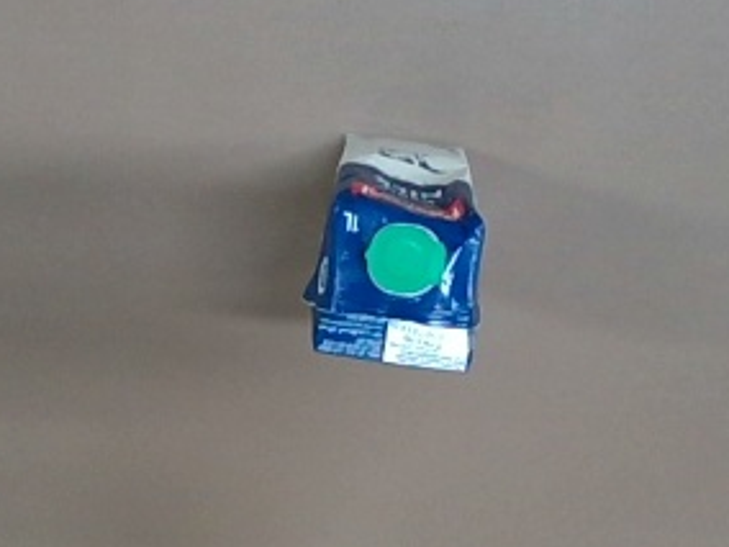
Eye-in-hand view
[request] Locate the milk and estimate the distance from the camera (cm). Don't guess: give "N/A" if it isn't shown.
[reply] x=399, y=286, 44.7 cm
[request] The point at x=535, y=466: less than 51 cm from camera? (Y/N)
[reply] N
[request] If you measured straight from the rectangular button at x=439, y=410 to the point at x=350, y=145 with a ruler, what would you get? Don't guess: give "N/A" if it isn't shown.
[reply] N/A
